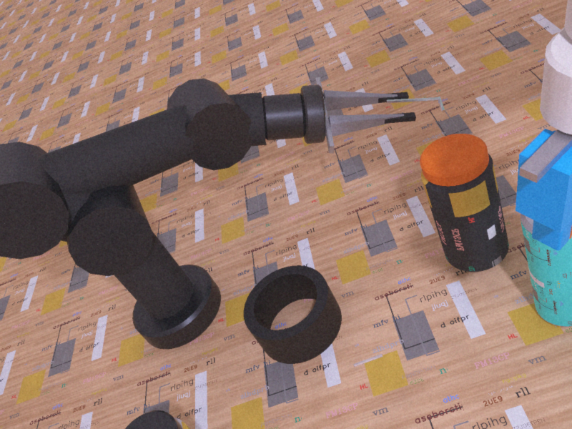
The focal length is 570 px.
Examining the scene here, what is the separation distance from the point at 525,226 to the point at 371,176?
0.343 metres

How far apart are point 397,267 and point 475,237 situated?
11.7 cm

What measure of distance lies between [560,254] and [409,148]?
372mm

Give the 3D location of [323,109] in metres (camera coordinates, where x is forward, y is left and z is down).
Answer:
(0.689, -0.046, -0.127)

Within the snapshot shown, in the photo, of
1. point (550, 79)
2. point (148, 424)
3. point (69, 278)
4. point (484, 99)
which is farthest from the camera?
point (69, 278)

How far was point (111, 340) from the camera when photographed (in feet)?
2.514

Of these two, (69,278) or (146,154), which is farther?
(69,278)

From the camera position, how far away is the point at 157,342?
0.701 m

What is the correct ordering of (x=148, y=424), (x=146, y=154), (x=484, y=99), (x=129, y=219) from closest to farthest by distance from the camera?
(x=148, y=424) < (x=129, y=219) < (x=146, y=154) < (x=484, y=99)

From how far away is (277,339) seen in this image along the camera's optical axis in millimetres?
596

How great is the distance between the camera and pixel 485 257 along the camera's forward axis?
0.597 meters

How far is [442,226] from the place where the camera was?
58.7 cm

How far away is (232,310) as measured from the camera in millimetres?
719

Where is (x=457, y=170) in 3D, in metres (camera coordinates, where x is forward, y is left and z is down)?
(0.530, -0.160, -0.041)

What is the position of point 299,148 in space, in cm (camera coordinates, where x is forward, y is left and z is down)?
(91.9, -2.1, -10.7)

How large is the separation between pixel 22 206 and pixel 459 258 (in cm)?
44.6

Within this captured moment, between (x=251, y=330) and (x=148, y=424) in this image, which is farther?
(x=251, y=330)

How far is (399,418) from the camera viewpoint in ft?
1.760

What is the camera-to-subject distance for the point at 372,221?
737 mm

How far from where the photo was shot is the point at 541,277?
1.641 ft

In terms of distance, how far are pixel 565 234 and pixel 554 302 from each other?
229 mm

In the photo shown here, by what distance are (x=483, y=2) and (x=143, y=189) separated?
699 mm
